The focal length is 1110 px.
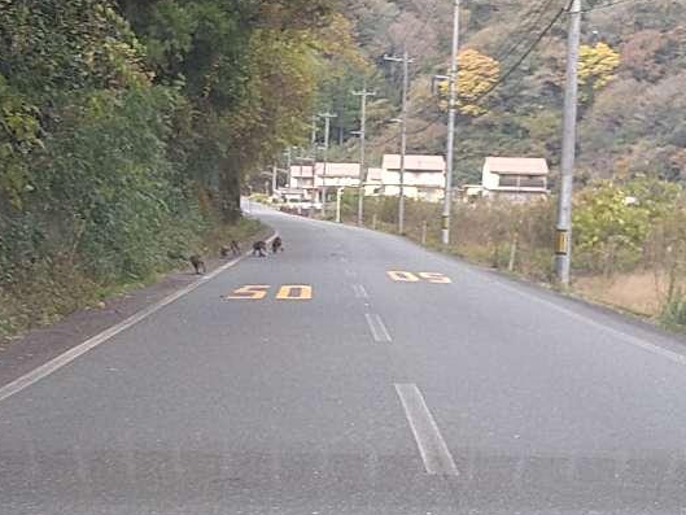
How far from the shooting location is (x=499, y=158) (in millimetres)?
65515

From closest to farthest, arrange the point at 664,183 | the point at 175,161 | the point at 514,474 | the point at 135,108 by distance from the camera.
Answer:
the point at 514,474, the point at 135,108, the point at 175,161, the point at 664,183

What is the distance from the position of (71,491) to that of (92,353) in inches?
243

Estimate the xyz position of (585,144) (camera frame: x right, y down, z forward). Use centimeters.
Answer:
(1153, -536, 5305)

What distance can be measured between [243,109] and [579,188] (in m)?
18.3

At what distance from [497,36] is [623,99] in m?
9.47

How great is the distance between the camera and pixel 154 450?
7847 mm

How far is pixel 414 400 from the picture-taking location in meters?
10.0

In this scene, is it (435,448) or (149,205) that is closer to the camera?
(435,448)

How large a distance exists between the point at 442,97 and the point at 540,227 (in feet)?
77.4

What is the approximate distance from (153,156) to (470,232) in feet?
108

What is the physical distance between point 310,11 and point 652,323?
1254 cm

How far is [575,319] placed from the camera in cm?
1887

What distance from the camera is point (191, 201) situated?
35.0 m

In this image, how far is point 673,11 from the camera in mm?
42272

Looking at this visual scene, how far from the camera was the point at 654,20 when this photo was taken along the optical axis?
146 feet

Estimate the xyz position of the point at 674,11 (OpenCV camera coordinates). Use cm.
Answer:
(1250, -928, 4212)

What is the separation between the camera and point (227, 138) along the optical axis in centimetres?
3648

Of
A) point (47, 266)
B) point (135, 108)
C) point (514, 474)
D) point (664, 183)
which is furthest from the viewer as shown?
point (664, 183)

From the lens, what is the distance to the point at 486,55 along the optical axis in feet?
177

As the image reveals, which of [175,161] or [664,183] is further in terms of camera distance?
[664,183]

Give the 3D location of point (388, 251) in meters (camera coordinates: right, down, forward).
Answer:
(1.71, -0.24, 41.95)
